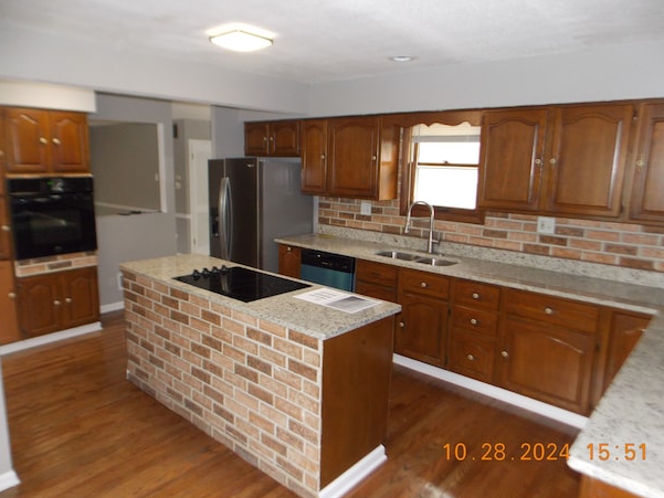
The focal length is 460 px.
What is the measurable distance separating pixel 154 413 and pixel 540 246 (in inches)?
116

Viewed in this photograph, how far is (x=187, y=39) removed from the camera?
9.03 ft

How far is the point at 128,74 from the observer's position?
9.98 ft

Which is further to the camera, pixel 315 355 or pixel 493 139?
pixel 493 139

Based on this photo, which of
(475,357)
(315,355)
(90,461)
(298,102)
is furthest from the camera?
(298,102)

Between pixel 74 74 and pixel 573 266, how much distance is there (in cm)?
352

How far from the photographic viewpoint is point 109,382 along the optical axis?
3.43 metres

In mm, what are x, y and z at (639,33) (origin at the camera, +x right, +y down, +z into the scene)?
(1661, -1165, 2507)

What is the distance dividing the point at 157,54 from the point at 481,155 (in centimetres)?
238

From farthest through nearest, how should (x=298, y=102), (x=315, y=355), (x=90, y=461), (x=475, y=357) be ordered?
(x=298, y=102) → (x=475, y=357) → (x=90, y=461) → (x=315, y=355)

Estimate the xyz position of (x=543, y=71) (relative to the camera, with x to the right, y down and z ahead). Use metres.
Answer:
(1.39, -1.18, 3.06)

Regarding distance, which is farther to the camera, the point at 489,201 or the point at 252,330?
the point at 489,201

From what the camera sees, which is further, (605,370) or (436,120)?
(436,120)

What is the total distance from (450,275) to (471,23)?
165cm

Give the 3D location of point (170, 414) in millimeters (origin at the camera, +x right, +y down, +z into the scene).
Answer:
(-1047, 1076, 3003)

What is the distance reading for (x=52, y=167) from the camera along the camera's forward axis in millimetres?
3937

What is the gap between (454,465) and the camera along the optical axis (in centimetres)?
256

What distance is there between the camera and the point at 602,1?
202 cm

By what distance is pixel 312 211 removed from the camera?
493 centimetres

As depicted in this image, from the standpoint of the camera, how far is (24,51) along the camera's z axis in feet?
8.58

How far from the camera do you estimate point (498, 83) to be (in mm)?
3276

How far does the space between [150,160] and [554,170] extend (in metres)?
4.38

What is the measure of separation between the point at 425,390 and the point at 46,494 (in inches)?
94.2
